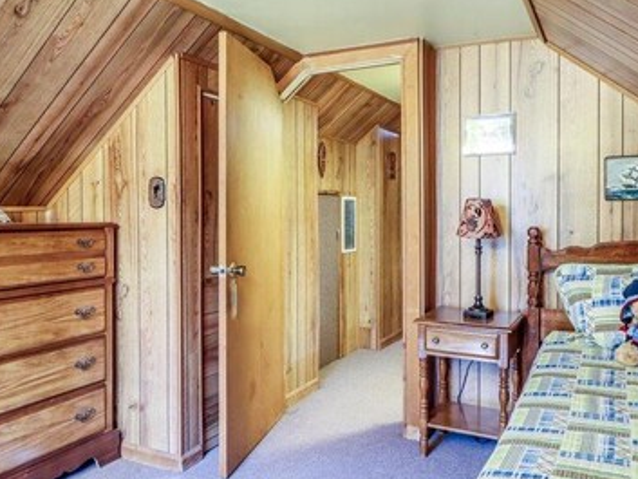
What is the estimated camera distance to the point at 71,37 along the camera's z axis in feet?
7.87

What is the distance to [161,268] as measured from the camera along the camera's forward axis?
294cm

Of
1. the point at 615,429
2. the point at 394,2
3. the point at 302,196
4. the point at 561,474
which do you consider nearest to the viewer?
the point at 561,474

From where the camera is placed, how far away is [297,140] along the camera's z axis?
3.97 metres

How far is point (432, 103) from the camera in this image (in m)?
3.20

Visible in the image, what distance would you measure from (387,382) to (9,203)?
2757 millimetres

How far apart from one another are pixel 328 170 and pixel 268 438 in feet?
7.44

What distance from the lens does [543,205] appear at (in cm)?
297

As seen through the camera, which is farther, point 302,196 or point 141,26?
point 302,196

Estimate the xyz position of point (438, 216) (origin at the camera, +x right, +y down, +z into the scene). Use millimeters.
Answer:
(713, -141, 3259)

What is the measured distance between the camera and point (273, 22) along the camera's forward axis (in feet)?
9.31

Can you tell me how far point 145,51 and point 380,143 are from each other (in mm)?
2985

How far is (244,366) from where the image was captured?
9.55 feet

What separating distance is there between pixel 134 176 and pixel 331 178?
6.70ft

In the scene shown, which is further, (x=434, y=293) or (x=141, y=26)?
(x=434, y=293)

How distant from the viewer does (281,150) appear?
3388 mm

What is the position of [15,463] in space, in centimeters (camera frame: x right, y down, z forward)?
(-133, 98, 257)

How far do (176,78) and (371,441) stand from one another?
7.24 feet

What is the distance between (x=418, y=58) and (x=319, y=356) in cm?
237

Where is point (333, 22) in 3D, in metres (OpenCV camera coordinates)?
(0.08, -1.10, 2.80)

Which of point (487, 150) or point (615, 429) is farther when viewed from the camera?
point (487, 150)

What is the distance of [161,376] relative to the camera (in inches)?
117

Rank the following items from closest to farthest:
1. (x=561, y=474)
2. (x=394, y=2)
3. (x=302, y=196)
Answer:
(x=561, y=474)
(x=394, y=2)
(x=302, y=196)
